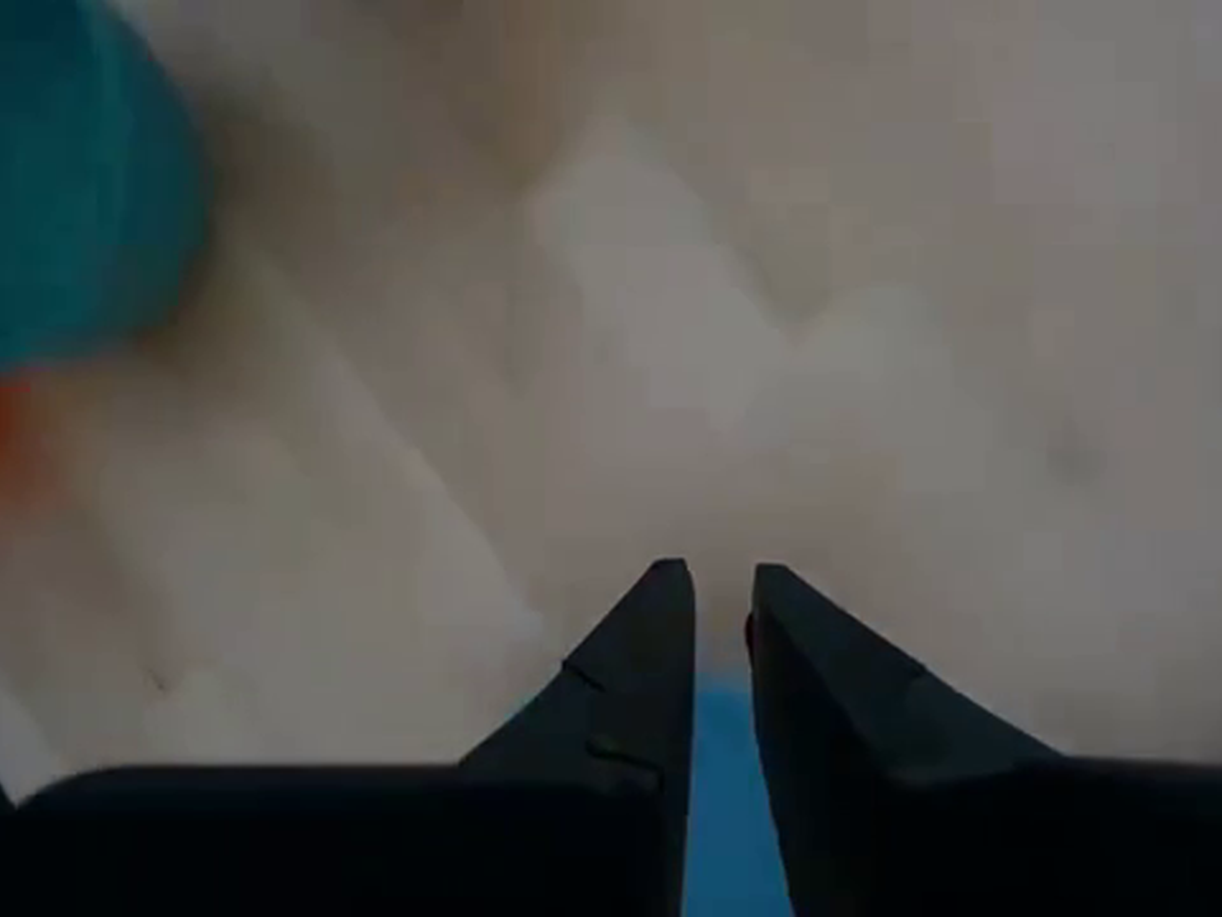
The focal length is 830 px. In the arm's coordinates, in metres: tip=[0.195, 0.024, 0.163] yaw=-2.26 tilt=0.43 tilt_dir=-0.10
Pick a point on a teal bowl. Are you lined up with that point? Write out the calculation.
Teal bowl: at (6, 164)
Going straight down, the gripper lands at: (789, 517)
Error right in the picture ≈ -0.289 m
Error up in the picture ≈ 0.130 m
Picture right, in the arm's axes = (cos(yaw), sin(yaw)) = (cos(-2.26), sin(-2.26)) = (-0.636, -0.772)
Picture up, in the arm's axes = (-sin(yaw), cos(yaw)) = (0.772, -0.636)
Move = error right * picture right + error up * picture up = -0.289 * (-0.636, -0.772) + 0.130 * (0.772, -0.636) = (0.284, 0.140) m
New position = tip + move = (0.195, 0.024) + (0.284, 0.140) = (0.479, 0.164) m
Length of the move = sqrt(0.284^2 + 0.140^2) = 0.317 m
Lined up (within 0.02 m)? 0.317 >= 0.02, so no
